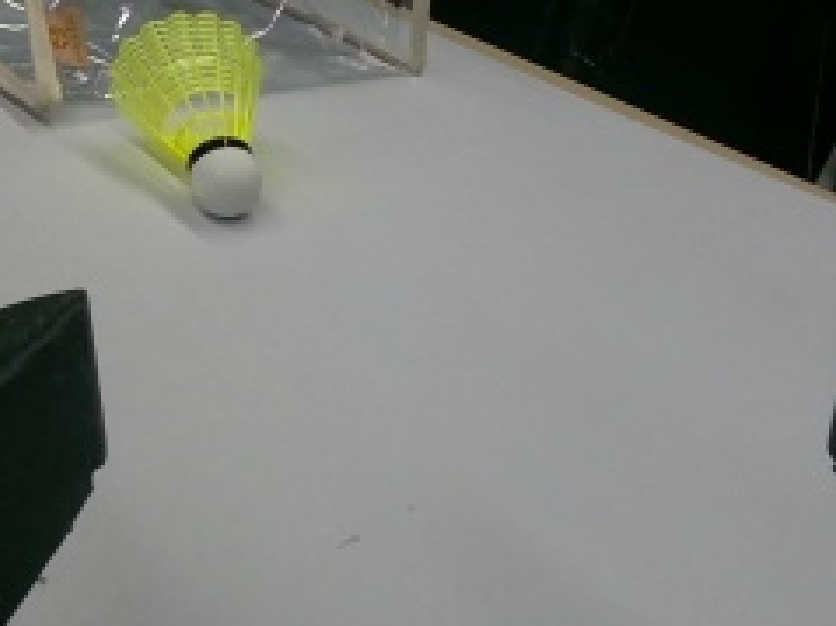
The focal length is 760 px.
For my lab report, what is the width of the yellow shuttlecock?
5.3cm

What depth does the camera see the yellow shuttlecock at?
30.0cm

